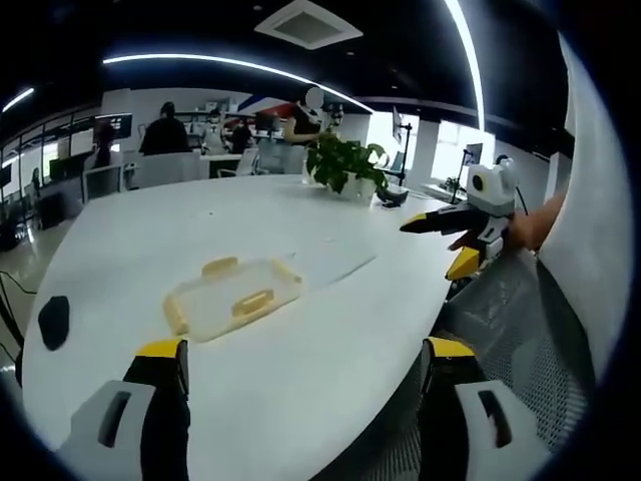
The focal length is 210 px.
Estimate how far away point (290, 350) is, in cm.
21.2
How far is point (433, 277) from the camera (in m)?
0.403
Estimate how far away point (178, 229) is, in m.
0.431
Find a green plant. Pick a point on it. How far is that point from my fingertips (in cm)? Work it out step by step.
Where the fingertips would meet: at (311, 324), depth ≈ 12.4 cm
Green plant: at (333, 157), depth ≈ 80.5 cm
Forward = object depth - fingertip depth = 80.5 - 12.4 = 68.1 cm
Right of the fingertips ≈ 7.3 cm
Down from the fingertips ≈ -39.1 cm
Total distance = sqrt(forward^2 + right^2 + down^2) = sqrt(68.1^2 + 7.3^2 + (-39.1)^2) = 78.9 cm
